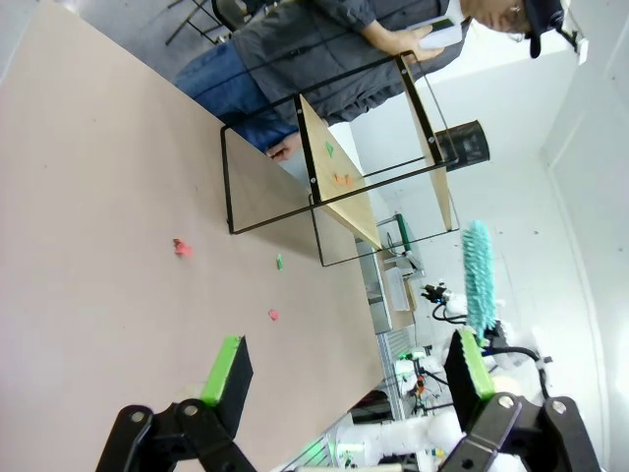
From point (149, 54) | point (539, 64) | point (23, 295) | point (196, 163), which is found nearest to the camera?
point (23, 295)

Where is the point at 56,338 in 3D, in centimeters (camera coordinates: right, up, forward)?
(-22.2, -8.4, 24.1)

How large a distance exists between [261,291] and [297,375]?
17.4 cm

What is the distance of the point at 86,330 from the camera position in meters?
0.275

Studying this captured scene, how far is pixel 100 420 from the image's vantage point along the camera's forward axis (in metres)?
0.253

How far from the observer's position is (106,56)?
0.370m

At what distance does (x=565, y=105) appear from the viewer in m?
2.322

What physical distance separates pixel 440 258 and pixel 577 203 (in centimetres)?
155.7

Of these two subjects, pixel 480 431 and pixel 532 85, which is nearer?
pixel 480 431

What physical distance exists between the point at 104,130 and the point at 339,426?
3.335 feet

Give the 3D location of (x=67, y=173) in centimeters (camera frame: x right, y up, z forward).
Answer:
(-24.9, 6.8, 29.4)

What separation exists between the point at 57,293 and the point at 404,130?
279.1 cm

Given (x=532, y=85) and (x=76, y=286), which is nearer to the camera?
(x=76, y=286)

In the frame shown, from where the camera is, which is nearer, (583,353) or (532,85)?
(532,85)

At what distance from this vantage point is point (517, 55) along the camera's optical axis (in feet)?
5.984

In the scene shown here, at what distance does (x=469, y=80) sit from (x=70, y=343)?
8.508 ft

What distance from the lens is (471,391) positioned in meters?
0.103

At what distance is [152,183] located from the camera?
41.8 centimetres

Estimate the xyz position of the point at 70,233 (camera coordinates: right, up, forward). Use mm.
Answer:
(-233, 8, 285)

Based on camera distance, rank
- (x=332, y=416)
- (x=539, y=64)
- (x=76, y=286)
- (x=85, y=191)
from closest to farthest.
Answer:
(x=76, y=286) < (x=85, y=191) < (x=332, y=416) < (x=539, y=64)

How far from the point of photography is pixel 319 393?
27.04 inches

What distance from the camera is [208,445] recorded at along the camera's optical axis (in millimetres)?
82

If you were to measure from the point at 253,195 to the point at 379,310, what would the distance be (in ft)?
5.268
